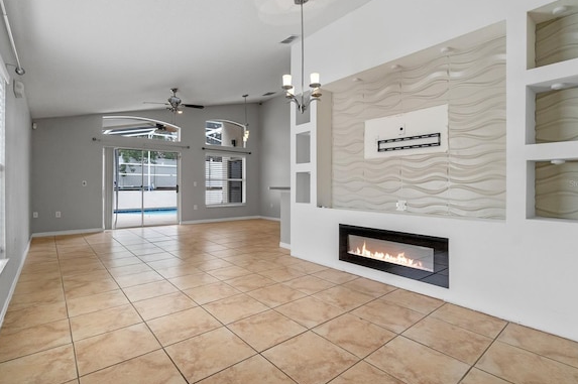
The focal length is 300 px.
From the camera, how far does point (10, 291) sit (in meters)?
2.95

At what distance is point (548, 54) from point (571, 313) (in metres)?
2.04

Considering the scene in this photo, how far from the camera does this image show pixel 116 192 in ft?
24.7

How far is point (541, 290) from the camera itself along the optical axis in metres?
2.33

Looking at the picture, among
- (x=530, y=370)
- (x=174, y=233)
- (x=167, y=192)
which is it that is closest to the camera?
(x=530, y=370)

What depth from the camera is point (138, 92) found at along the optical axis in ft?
18.6

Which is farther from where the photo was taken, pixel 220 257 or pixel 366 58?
pixel 220 257

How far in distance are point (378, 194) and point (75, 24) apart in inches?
151

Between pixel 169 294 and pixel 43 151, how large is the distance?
5.76 metres

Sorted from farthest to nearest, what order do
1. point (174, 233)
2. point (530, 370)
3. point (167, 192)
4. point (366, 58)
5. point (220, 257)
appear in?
point (167, 192) → point (174, 233) → point (220, 257) → point (366, 58) → point (530, 370)

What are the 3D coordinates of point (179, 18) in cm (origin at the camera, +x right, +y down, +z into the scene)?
(-119, -188, 316)

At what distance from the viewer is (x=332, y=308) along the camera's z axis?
269 centimetres

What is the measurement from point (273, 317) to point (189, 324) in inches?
26.5

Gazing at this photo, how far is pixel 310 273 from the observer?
375cm

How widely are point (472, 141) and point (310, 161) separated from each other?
2020 mm

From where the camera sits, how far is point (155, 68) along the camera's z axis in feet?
14.8

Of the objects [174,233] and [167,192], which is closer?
[174,233]

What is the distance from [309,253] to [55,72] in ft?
14.2

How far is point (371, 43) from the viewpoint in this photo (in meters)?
3.46

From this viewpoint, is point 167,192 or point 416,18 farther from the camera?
point 167,192

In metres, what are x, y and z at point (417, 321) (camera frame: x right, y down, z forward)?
(1.03, 1.04, 2.48)

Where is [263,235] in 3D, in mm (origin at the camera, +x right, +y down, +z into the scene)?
(-568, 957, 6660)

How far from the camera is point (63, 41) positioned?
3.22 meters
